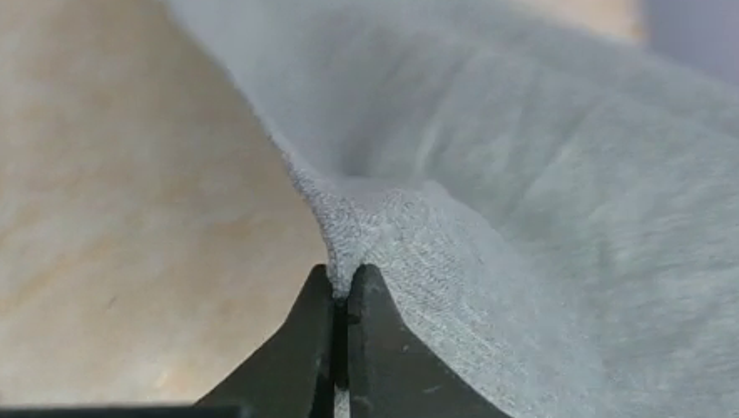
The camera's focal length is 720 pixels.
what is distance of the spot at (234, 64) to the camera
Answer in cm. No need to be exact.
Roughly 47 cm from the viewpoint.

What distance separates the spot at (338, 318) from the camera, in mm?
Looks like 113 mm.

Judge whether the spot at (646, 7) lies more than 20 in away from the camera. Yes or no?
yes

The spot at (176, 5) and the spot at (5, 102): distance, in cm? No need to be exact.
approx 12 cm

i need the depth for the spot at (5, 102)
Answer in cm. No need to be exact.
I'd say 38 cm.

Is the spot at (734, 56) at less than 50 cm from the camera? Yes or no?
no

